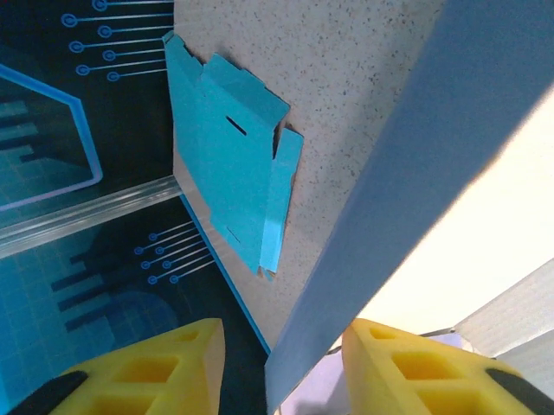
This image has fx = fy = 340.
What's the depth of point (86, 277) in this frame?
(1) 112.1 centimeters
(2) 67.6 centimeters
2
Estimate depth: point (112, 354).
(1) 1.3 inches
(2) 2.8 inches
2
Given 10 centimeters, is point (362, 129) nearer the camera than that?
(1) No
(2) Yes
1
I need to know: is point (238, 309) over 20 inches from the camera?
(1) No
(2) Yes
2
